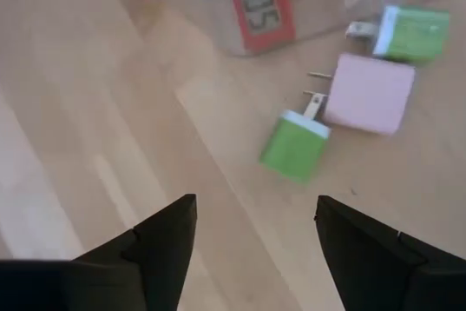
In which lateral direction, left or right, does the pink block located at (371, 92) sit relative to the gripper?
Should be right.
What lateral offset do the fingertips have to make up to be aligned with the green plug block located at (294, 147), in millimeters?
Maybe 31 mm right.
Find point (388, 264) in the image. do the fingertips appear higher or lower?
In the image, the fingertips appear higher than point (388, 264).
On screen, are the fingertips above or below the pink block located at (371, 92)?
The fingertips appear below the pink block located at (371, 92) in the photo.
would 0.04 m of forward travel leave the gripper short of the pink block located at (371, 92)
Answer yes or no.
Yes.
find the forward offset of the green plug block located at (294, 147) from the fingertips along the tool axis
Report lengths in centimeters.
Still 7.3 cm.
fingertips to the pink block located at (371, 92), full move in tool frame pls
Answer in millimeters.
Go 76 mm right, 35 mm up and 76 mm forward.
